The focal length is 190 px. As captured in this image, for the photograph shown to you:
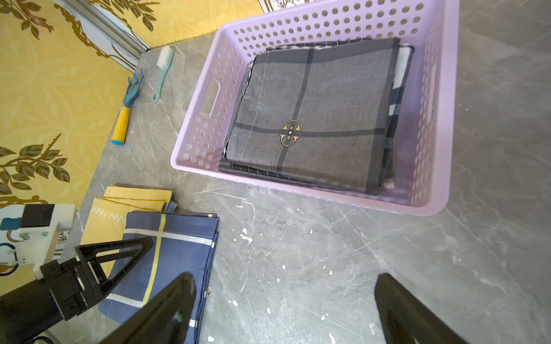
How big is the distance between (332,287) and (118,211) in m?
0.457

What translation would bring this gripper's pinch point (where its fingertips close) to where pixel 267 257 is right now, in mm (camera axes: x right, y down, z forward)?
(-19, 66, 189)

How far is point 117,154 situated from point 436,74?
0.676 m

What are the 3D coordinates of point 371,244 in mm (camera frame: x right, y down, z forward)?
(114, 84, 241)

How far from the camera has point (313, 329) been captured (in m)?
0.239

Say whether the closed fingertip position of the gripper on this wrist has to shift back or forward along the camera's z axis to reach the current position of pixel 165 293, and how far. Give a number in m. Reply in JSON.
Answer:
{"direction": "back", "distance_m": 0.019}

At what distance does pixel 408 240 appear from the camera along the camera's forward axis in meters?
0.228

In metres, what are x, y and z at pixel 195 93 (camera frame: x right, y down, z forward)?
(-0.142, -0.125, 0.324)

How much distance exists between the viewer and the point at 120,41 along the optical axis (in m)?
0.597

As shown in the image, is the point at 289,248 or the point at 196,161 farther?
the point at 196,161

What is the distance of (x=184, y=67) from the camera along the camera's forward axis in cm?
50.8

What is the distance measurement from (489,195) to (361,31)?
0.841 feet

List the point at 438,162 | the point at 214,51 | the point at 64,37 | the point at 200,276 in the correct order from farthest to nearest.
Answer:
the point at 64,37
the point at 214,51
the point at 200,276
the point at 438,162

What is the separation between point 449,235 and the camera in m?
0.216

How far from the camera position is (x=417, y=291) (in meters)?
0.213

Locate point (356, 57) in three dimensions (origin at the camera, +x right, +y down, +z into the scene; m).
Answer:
(0.105, -0.148, 0.264)

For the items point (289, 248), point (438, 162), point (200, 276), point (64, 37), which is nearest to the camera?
point (438, 162)

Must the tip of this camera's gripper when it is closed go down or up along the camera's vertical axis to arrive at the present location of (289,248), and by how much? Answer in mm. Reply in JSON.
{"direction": "down", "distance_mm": 50}

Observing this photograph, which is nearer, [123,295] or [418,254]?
[418,254]

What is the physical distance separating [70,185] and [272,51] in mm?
648

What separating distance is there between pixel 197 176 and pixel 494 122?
17.65 inches

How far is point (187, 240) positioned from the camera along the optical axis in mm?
331

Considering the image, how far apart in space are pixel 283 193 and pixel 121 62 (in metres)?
0.713

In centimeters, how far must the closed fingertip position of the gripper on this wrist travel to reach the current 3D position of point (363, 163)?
16.9

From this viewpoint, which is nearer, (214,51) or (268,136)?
(268,136)

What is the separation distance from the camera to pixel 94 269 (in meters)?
0.240

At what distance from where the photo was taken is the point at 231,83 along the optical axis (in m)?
0.381
